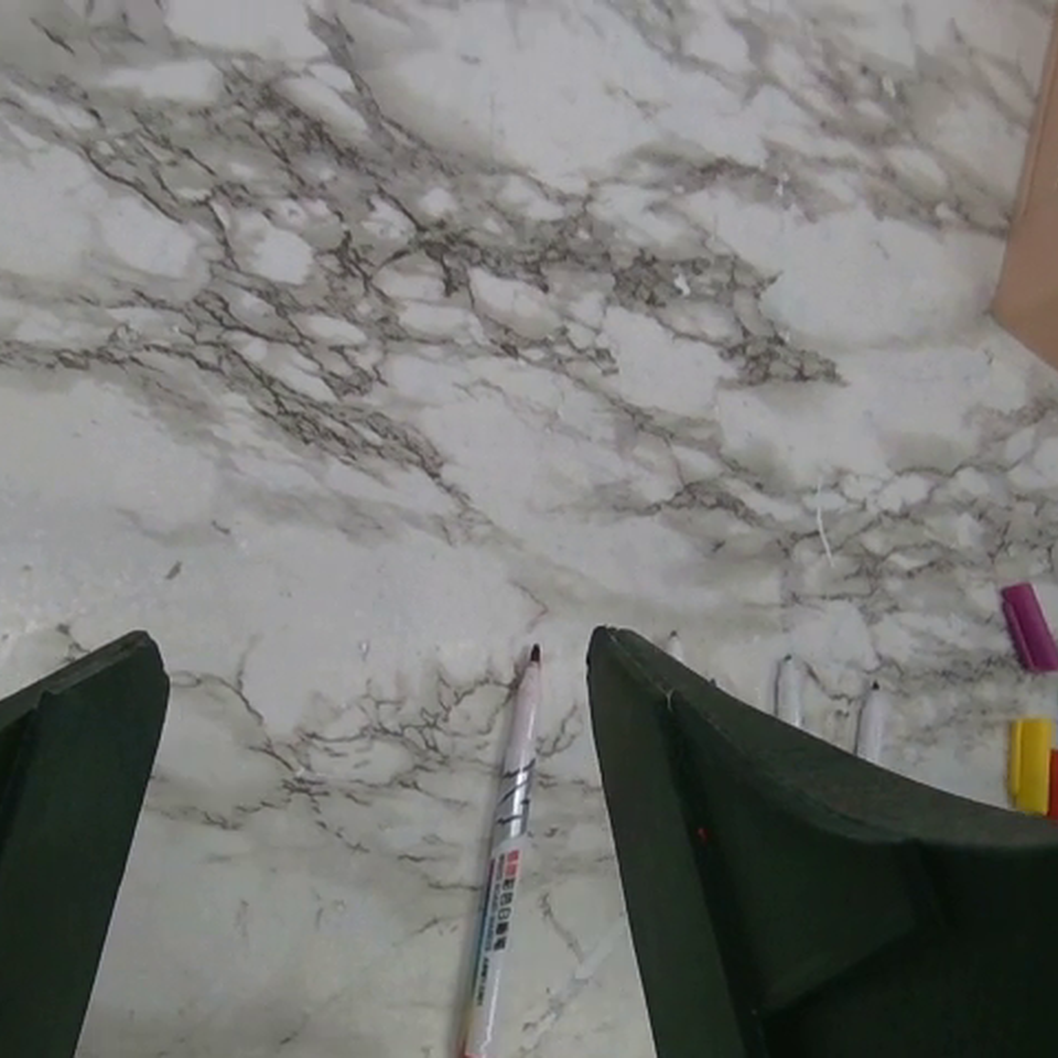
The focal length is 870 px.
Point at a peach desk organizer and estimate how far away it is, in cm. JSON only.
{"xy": [1056, 276], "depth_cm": 40.8}
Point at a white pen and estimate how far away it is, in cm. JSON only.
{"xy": [519, 772], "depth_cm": 28.0}
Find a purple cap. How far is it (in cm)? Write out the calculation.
Location: (1037, 649)
Edge pixels: (1011, 588), (1046, 670)
Apparent span = √((1046 − 1011)² + (670 − 588)²) = 89 px
True span ≈ 3.9 cm
Depth = focal length × true span ÷ apparent span = 870 × 3.9 ÷ 89 = 38.1 cm
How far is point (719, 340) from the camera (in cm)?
36.3
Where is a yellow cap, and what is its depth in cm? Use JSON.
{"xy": [1032, 737], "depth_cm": 36.6}
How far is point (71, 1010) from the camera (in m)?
0.11
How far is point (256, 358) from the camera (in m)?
0.29
